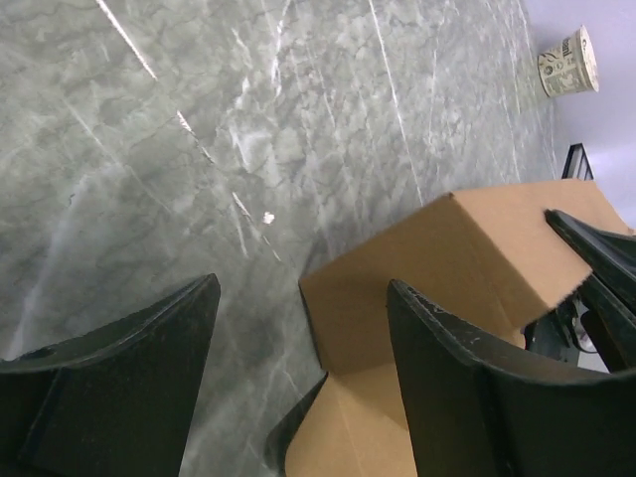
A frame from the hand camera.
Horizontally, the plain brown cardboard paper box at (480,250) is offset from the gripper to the right.
